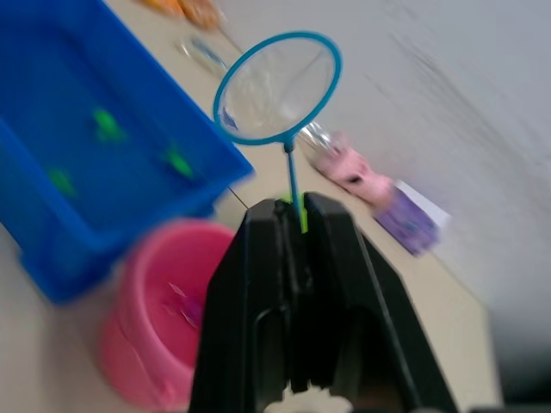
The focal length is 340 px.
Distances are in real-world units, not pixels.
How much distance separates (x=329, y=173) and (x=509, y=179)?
1.228 feet

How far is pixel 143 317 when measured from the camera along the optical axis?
0.582ft

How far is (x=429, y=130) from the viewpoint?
70.7cm

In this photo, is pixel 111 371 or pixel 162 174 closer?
pixel 111 371

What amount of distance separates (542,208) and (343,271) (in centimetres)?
81.4

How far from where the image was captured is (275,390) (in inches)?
2.49

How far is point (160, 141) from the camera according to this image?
38.8 centimetres

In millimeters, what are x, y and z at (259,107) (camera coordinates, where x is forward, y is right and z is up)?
(176, -8, 50)

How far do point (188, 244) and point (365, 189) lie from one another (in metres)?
0.51

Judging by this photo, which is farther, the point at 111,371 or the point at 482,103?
the point at 482,103

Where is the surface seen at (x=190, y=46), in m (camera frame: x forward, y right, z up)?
(0.629, -0.160, 0.297)

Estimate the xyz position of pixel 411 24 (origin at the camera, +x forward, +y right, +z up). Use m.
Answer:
(0.654, 0.266, 0.353)

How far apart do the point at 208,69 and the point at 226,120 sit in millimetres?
489

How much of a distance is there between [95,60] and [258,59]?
29.4 centimetres

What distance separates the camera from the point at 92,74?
0.40 metres

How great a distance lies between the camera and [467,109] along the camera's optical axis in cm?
67.3

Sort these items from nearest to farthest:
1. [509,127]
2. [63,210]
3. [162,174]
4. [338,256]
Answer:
[338,256], [63,210], [162,174], [509,127]

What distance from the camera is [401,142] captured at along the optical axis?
73.2 cm

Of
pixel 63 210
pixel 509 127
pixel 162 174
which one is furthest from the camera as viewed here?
pixel 509 127

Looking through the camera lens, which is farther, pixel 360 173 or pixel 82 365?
pixel 360 173

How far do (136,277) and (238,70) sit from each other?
12.9cm

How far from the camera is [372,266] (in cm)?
6.5

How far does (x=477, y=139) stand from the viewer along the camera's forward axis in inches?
26.86
